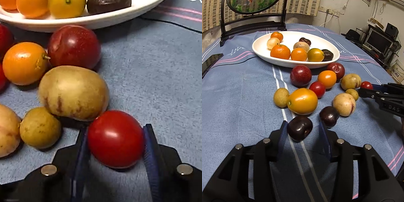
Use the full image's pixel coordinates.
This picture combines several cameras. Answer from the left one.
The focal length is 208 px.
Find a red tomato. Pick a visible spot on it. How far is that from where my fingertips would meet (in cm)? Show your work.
Where the fingertips would meet: at (119, 135), depth: about 12.9 cm
Red tomato: at (115, 139), depth: about 10.0 cm
Ahead = object depth - fingertip depth = 10.0 - 12.9 = -2.9 cm
Right of the fingertips: about -0.2 cm
Down from the fingertips: about -0.6 cm
Total distance = sqrt(ahead^2 + right^2 + down^2) = sqrt((-2.9)^2 + (-0.2)^2 + (-0.6)^2) = 3.0 cm
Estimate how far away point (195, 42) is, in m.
0.185
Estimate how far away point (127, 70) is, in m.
0.167
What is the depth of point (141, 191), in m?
0.110
